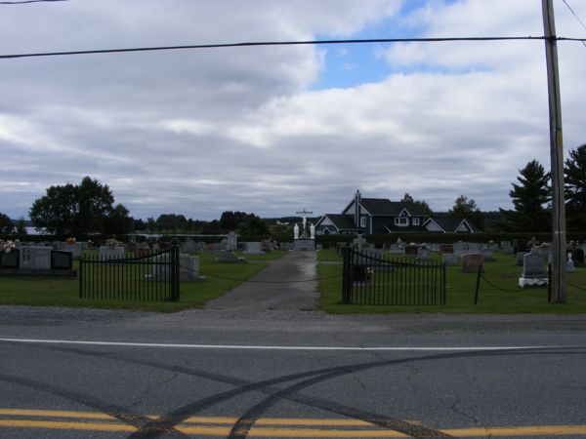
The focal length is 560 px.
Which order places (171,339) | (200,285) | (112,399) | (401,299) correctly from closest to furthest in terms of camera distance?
(112,399) < (171,339) < (401,299) < (200,285)

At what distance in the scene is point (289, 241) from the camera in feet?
230

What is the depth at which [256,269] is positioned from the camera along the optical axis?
28797 millimetres

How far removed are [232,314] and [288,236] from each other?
62801 mm

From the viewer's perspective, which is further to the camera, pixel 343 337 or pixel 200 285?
pixel 200 285

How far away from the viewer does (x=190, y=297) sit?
1636 cm

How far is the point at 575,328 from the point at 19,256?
66.2 feet

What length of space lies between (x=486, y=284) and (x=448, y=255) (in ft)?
40.5

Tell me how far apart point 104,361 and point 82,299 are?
25.0ft

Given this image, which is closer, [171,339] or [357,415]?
[357,415]

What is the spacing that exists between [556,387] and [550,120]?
30.1ft

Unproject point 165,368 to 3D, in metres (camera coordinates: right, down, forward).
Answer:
(-1.54, 1.80, 6.74)

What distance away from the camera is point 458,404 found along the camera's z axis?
5.36 metres

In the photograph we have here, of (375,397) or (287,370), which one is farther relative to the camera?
(287,370)

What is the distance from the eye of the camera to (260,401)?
5.43 m

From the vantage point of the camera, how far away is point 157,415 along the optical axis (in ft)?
16.4

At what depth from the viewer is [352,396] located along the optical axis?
5.60 metres

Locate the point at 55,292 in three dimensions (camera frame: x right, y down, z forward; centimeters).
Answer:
(-724, 221, 1698)

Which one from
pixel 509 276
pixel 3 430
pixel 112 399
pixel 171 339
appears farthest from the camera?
pixel 509 276

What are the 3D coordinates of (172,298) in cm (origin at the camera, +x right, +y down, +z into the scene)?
(-322, 210, 1491)

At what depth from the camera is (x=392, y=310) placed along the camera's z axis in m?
12.7

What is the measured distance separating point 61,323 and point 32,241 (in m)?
65.2

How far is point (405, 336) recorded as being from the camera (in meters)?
9.28
